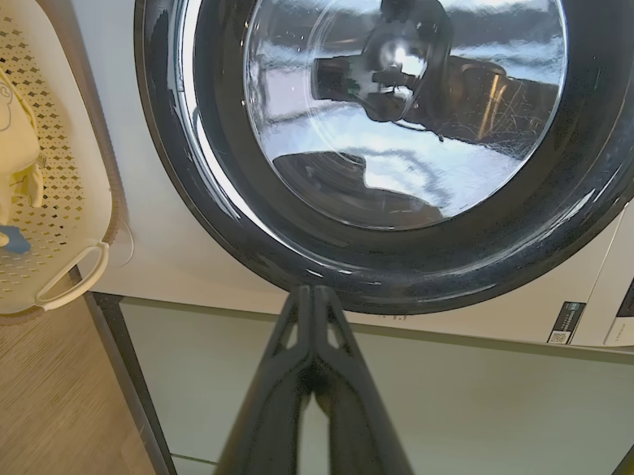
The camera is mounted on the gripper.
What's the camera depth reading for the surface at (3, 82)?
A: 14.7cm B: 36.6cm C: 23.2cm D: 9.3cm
B

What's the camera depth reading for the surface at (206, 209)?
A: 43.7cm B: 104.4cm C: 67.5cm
A

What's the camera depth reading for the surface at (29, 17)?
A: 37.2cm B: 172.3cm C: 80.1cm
A

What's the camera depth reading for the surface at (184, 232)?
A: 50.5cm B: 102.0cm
A

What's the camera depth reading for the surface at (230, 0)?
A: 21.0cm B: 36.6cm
B

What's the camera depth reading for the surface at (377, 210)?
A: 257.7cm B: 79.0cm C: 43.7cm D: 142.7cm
C

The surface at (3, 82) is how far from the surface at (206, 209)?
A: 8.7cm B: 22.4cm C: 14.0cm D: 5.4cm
B

